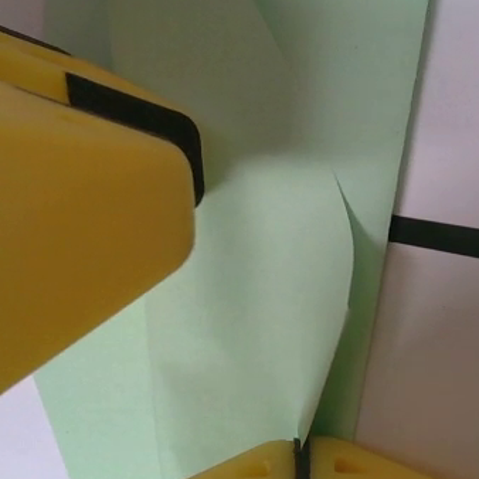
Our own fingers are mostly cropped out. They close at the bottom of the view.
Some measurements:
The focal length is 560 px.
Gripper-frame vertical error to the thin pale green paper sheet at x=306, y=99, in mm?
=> Up 56 millimetres
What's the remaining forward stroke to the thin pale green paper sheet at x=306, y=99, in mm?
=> Approx. 25 millimetres
